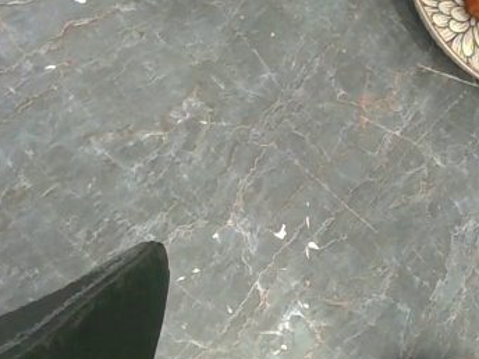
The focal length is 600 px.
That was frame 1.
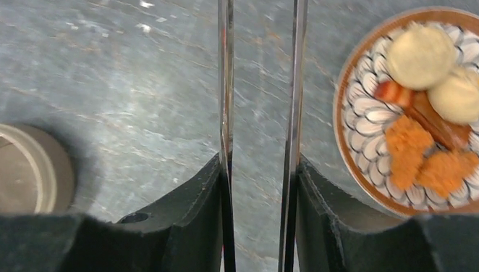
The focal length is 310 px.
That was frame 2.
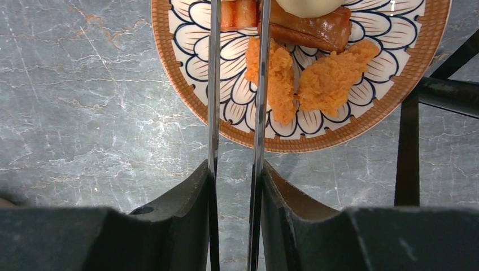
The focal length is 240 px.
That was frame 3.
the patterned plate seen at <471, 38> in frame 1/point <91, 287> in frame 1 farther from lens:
the patterned plate seen at <471, 38> in frame 1
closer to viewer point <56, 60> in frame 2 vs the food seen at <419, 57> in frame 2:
the food seen at <419, 57> in frame 2
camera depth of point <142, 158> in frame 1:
15.6 inches
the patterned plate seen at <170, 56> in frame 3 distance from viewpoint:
7.6 inches
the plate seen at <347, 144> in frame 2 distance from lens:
11.6 inches
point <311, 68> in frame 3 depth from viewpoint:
7.0 inches
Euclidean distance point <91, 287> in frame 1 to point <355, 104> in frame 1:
15.1 inches
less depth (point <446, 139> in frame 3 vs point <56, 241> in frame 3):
point <56, 241> in frame 3
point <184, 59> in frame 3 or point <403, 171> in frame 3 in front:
point <403, 171> in frame 3
